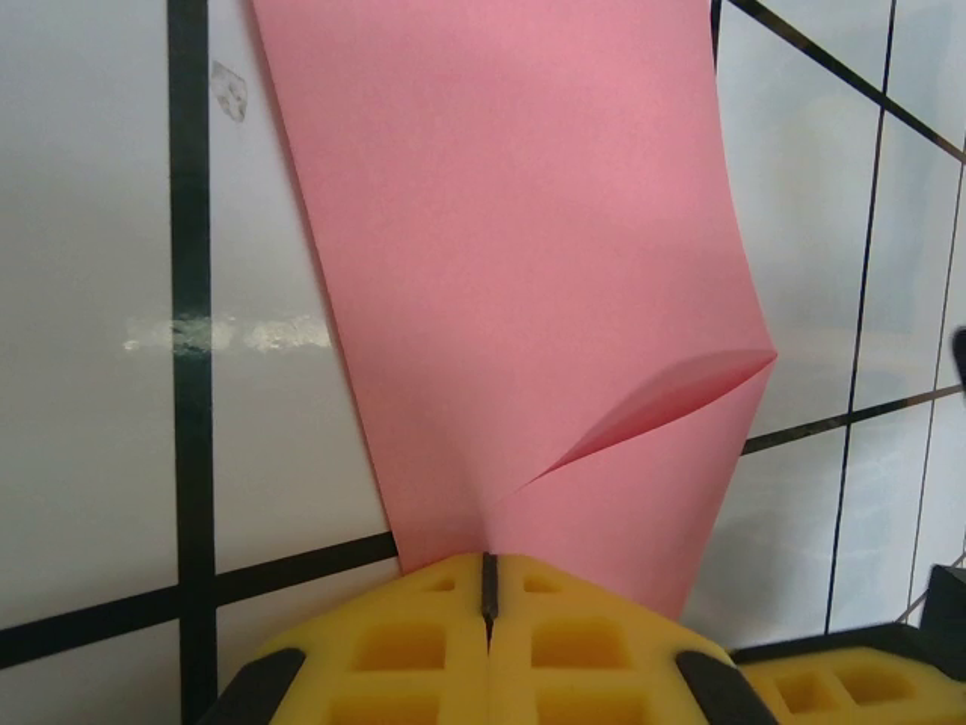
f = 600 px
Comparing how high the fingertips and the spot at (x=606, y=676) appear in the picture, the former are higher.
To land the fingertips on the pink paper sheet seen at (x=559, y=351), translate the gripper 0 inches right, 1 inch up and 1 inch forward.
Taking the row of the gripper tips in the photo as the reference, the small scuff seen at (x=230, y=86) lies above it.
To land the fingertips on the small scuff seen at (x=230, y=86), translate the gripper 1 inch left, 3 inches up and 0 inches forward.
